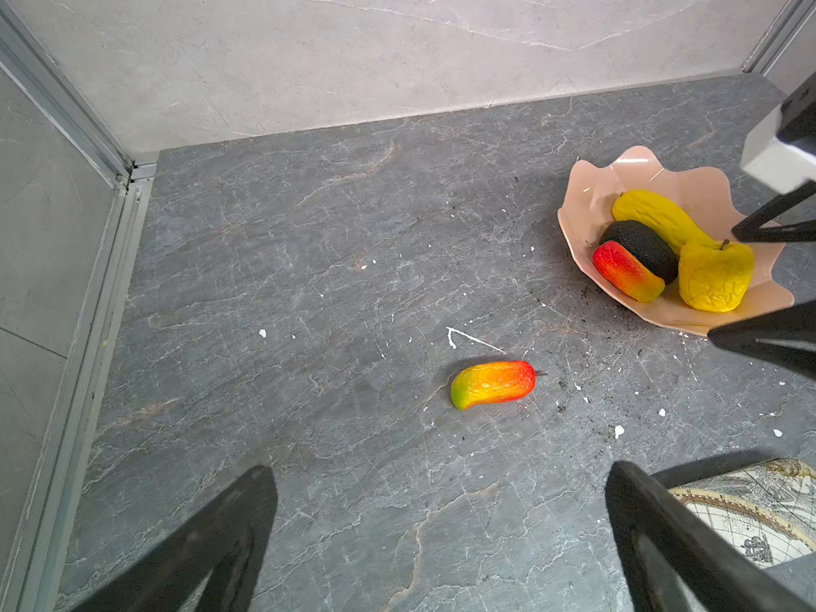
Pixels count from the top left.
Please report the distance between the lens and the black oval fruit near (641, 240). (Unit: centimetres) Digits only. 39.1
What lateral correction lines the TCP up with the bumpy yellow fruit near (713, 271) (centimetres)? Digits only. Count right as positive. 28.3
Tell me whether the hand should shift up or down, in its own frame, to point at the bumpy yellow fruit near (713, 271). down
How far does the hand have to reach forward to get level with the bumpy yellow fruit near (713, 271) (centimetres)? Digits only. 26.0
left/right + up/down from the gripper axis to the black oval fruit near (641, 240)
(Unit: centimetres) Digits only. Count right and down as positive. 23.3, 3.6
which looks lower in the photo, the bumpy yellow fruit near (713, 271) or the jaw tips the jaw tips
